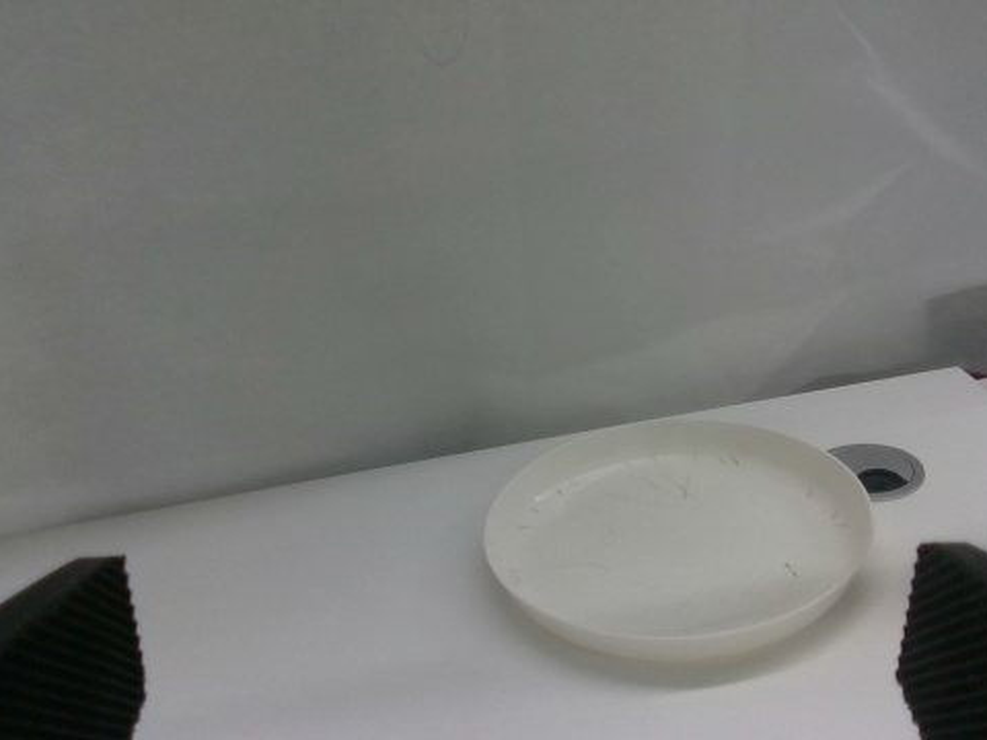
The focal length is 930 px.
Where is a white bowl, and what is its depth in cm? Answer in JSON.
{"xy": [679, 531], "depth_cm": 45.8}
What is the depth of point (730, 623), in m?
0.394
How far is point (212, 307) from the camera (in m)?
0.549
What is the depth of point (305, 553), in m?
0.510
